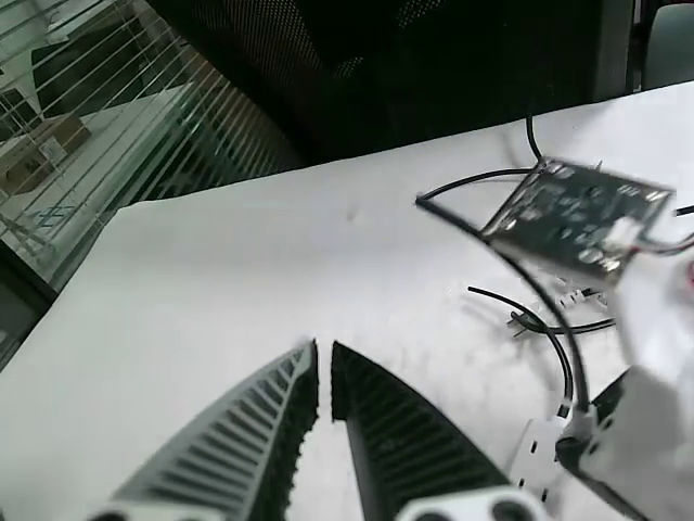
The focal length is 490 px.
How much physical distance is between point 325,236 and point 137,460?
256mm

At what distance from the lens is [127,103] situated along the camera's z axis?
3.013ft

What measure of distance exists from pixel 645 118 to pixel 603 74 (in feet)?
0.209

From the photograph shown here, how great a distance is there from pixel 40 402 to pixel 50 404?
14mm

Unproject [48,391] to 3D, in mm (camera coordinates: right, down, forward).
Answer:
(-282, 123, 463)

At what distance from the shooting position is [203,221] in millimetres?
604

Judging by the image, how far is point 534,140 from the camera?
0.490 metres

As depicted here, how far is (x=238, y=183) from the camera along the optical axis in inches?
25.41

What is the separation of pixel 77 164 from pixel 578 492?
0.854 meters

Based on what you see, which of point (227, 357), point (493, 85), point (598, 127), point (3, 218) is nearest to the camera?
point (227, 357)

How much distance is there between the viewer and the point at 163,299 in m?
0.510

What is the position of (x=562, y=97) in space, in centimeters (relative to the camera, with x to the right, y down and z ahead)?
(22.4, -17.0, 51.4)

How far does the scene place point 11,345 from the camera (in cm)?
59.8

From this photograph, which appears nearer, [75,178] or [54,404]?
[54,404]

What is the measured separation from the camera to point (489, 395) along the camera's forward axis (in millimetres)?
314

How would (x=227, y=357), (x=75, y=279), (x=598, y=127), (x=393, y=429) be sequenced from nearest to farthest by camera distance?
(x=393, y=429) < (x=227, y=357) < (x=598, y=127) < (x=75, y=279)

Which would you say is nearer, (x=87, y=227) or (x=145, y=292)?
(x=145, y=292)

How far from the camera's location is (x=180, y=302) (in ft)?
1.630

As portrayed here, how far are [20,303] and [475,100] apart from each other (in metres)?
0.585

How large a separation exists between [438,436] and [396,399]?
14 millimetres

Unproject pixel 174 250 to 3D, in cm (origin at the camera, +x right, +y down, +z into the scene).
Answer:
(-20.4, -1.2, 57.8)

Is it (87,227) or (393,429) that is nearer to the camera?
(393,429)

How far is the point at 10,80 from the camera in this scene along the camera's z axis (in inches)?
28.34
